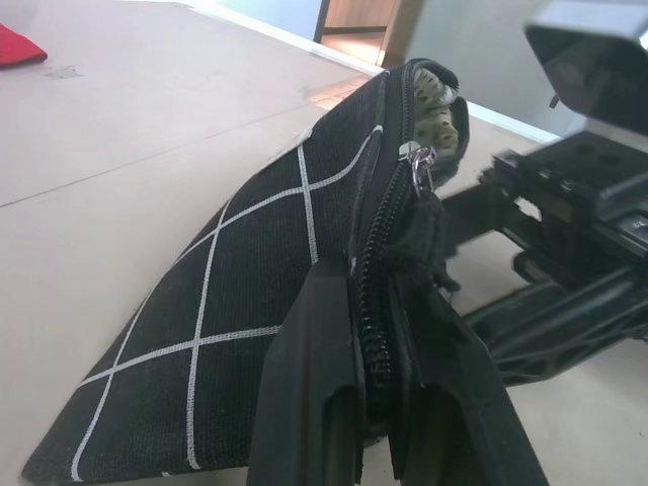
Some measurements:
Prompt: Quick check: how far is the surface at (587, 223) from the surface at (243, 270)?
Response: 4.0 inches

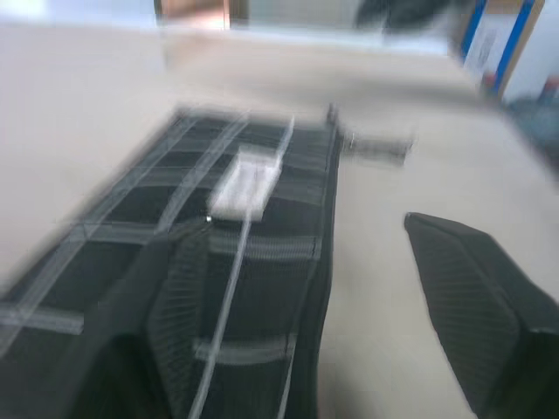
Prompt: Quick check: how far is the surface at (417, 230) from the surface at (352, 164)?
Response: 6.3 inches

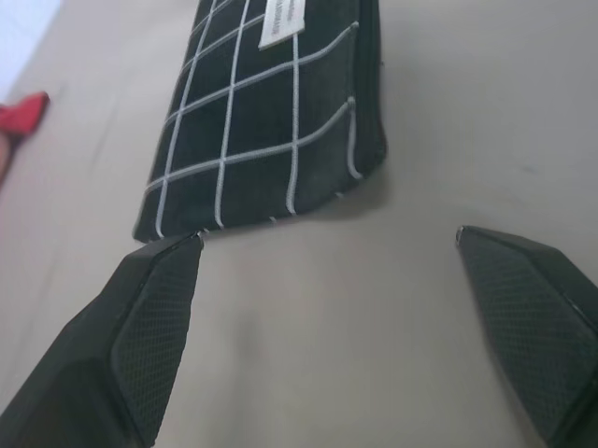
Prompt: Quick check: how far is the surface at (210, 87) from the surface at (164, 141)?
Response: 1.4 inches

